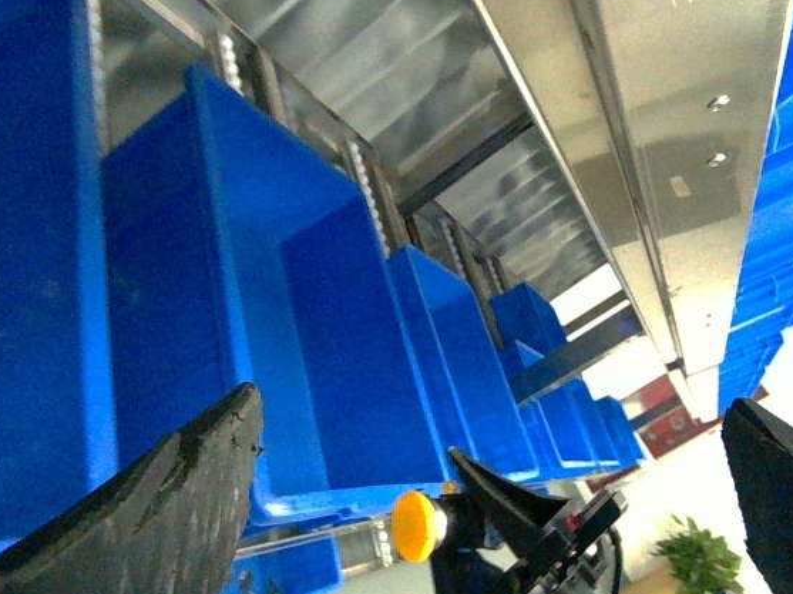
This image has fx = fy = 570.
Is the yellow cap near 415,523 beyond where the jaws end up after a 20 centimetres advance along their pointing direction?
nope

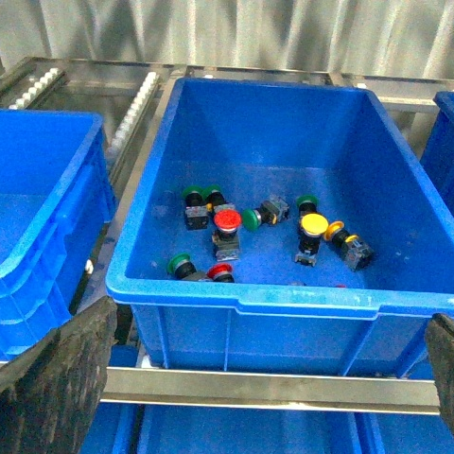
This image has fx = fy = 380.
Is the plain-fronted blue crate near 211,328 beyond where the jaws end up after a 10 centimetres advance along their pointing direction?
yep

